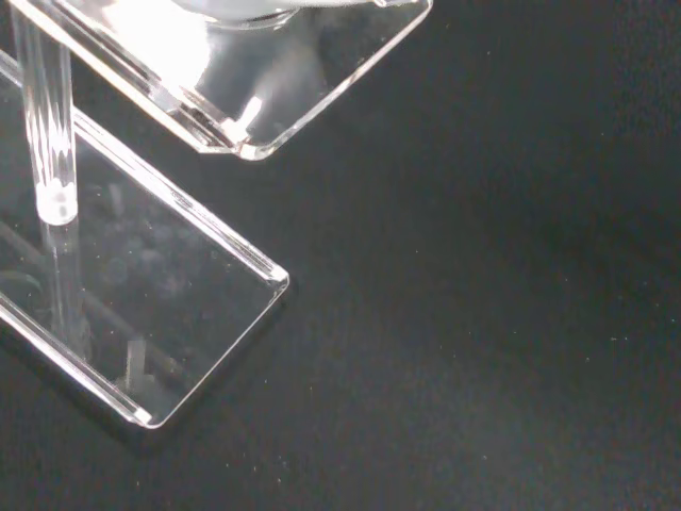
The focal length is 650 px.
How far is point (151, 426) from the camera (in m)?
0.265
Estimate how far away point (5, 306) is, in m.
0.270
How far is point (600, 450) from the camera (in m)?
0.327
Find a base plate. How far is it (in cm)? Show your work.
Position in the image: (135, 295)
Opposite edges: (18, 330), (147, 165)
Apparent size = √((147 − 18)² + (330 − 165)²) = 209 px
Actual size ≈ 9.9 cm
Depth = focal length × actual size / apparent size = 650 × 9.9 / 209 = 30.8 cm
